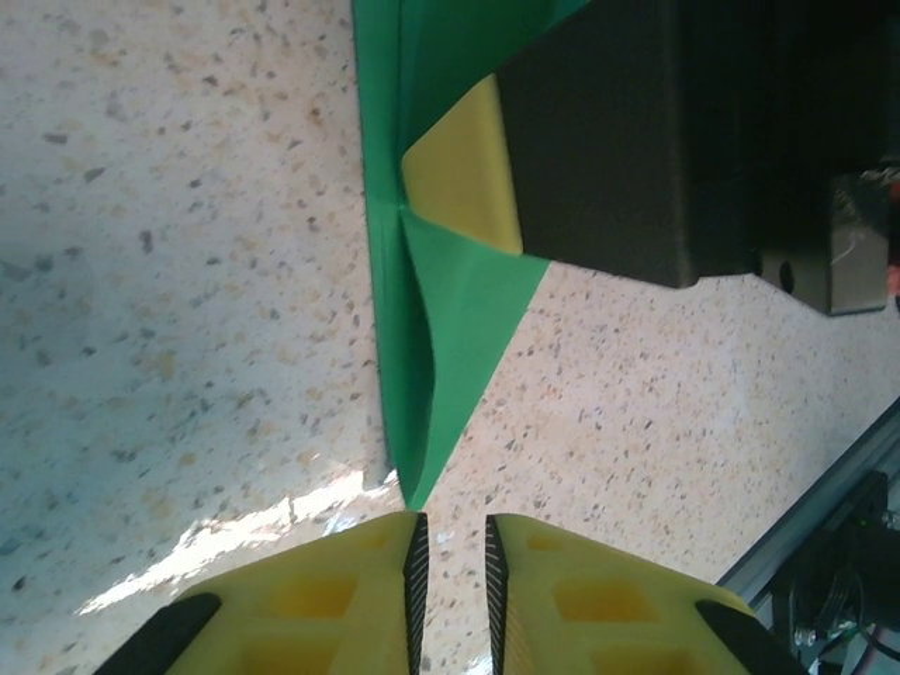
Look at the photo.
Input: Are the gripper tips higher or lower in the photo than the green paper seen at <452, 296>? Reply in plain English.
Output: In the photo, the gripper tips appear lower than the green paper seen at <452, 296>.
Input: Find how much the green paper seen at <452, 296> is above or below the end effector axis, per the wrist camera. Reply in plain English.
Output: Viewed through the wrist-mounted camera, the green paper seen at <452, 296> is displaced vertically from the gripper's boresight by 13mm up.
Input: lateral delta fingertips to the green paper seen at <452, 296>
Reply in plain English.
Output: The left/right gap between the gripper fingers and the green paper seen at <452, 296> measures 2mm to the left.
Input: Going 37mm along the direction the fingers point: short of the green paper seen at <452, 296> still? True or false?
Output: true
